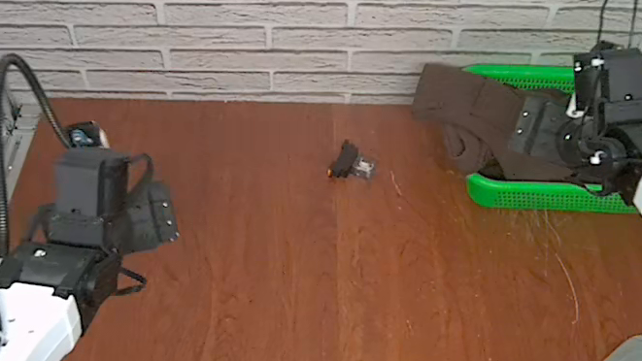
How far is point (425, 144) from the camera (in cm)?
122.2
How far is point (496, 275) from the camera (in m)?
1.044
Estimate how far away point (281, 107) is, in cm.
126.2
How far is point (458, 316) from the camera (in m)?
0.996
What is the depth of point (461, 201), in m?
1.123
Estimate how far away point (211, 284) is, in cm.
102.2
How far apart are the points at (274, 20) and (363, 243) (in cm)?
39.1
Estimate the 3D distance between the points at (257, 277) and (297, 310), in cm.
8.1
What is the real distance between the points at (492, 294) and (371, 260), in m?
0.181
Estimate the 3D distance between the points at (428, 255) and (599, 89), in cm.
44.4
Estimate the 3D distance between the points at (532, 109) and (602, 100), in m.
0.137
